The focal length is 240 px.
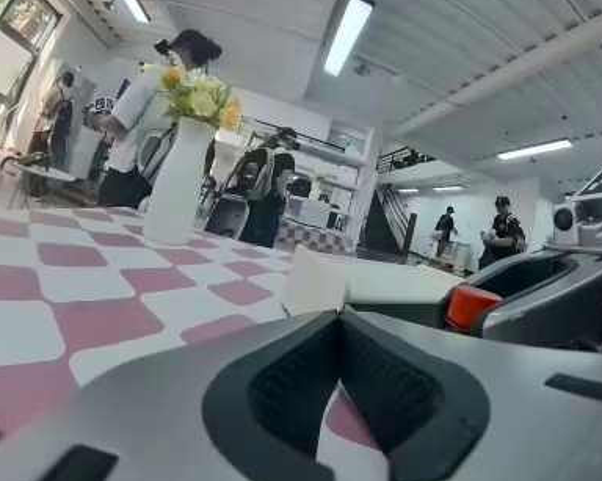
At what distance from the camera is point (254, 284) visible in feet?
1.270

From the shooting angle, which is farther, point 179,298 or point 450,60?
point 450,60

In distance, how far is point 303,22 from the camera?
1.990 meters

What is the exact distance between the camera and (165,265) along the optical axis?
0.346 metres

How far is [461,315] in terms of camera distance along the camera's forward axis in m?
0.117

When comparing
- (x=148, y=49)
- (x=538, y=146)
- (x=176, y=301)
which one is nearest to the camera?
(x=176, y=301)

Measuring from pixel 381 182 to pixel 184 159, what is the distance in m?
5.639

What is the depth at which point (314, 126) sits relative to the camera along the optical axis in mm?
4817

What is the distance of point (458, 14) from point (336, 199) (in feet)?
11.242

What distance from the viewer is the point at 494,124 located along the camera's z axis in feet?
8.560

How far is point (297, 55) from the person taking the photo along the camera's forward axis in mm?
2651

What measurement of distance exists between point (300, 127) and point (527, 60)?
14.153 feet

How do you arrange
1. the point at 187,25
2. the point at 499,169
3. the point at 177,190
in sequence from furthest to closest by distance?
1. the point at 499,169
2. the point at 187,25
3. the point at 177,190

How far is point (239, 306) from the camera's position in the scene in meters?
0.302

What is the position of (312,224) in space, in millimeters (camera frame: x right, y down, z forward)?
(113, -152, 2347)

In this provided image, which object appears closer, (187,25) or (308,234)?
(308,234)

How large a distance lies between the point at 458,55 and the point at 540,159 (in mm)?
3108

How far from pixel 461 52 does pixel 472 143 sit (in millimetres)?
2440

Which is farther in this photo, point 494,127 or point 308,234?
point 494,127

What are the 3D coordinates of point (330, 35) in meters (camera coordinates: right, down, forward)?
(0.249, -2.379, 2.105)

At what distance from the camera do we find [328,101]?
384.2cm

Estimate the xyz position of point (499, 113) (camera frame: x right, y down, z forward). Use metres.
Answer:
(2.816, -1.721, 2.312)

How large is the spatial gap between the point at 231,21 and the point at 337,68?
160.3 centimetres
